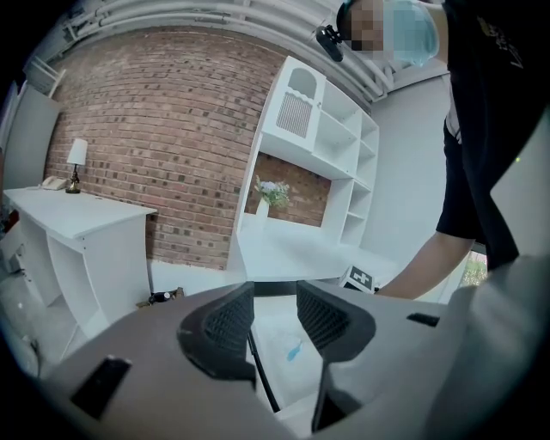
Q: From the camera's point of view, is the spot at pixel (303,235) or the spot at pixel (283,263) farther away? Tell me briefly.
A: The spot at pixel (303,235) is further away.
Q: From this vantage point, how far off is the spot at pixel (284,141)? A rough figure will do. Tell me briefly.
A: About 61 centimetres from the camera.
Q: Compute the depth difference, the spot at pixel (335,148) minus the spot at pixel (192,161). A rough figure will do. Tell me briefly.
A: Approximately 28 centimetres.
Q: distance from camera to the spot at pixel (247,183)? A rough figure will do. Tell me briefly.
A: Around 59 centimetres.
Q: Along the viewing direction, how far away is the spot at pixel (374,211)? A rough figure will do. Tell me briefly.
A: It's about 124 centimetres away.
